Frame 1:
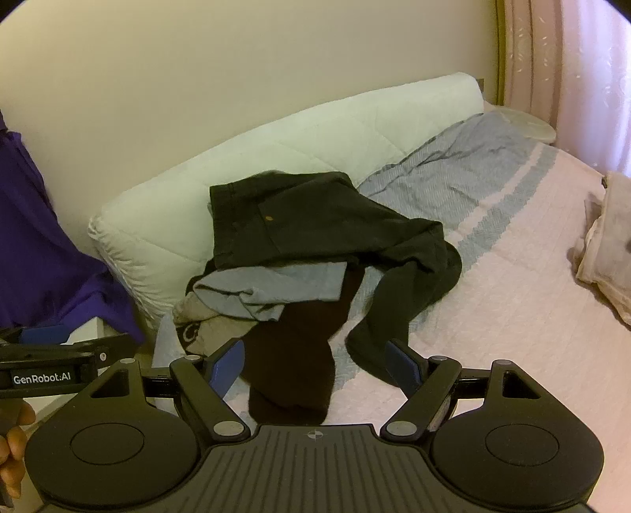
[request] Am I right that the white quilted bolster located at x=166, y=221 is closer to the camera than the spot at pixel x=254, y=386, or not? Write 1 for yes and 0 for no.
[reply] 0
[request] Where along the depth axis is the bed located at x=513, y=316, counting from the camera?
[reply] Its depth is about 42.9cm.
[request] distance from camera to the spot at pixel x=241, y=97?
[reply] Depth: 59.4cm.
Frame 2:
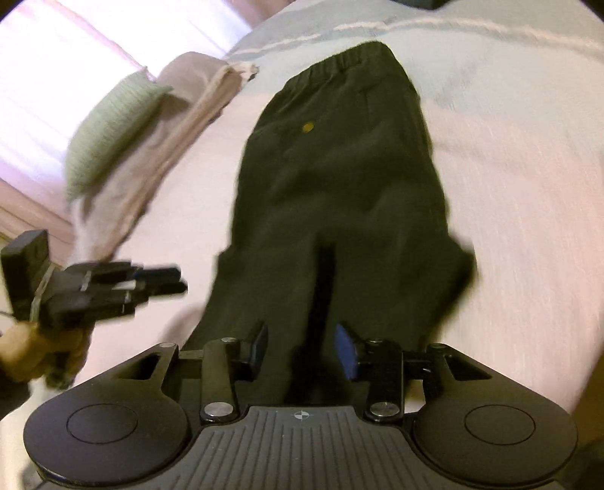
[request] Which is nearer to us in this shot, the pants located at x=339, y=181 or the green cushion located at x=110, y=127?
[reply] The pants is nearer.
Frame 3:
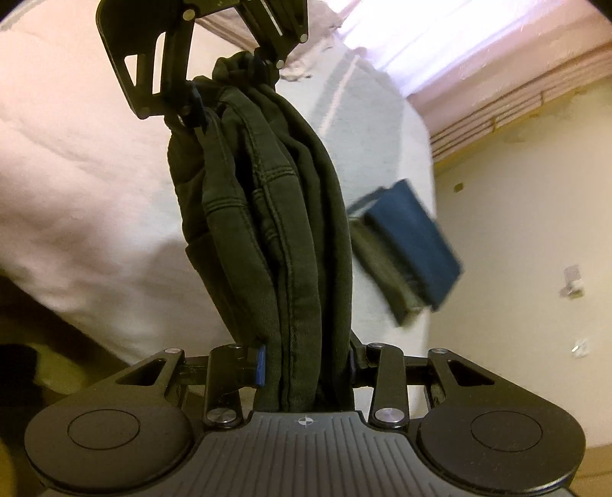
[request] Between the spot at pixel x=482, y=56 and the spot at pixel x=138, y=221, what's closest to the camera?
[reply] the spot at pixel x=138, y=221
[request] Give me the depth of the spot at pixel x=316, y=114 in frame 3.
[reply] About 83.9cm from the camera.
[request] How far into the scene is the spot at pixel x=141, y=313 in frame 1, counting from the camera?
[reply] Maybe 66.1cm.
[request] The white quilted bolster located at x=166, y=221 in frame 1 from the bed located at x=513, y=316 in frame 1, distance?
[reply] Close to 73.9cm.
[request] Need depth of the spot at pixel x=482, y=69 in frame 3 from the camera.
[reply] It's 139.1cm away.
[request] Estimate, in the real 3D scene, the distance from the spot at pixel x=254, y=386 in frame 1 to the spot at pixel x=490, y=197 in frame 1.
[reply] The distance is about 70.3cm.
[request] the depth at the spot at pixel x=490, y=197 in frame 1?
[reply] I'd estimate 62.9cm.
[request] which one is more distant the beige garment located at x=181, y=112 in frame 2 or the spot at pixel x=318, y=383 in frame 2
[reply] Looks like the beige garment located at x=181, y=112 in frame 2.
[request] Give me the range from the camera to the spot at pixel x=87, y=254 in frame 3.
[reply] Depth: 38.0cm.
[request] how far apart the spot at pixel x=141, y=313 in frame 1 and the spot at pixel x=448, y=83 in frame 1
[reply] I'd say 119.0cm.
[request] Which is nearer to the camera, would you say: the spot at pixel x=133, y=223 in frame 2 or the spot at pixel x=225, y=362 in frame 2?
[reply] The spot at pixel x=225, y=362 in frame 2 is nearer.
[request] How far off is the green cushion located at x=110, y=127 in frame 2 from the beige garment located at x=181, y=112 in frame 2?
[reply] My estimate is 19.2cm.
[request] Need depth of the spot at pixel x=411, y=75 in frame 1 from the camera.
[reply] Somewhere near 75.7cm.
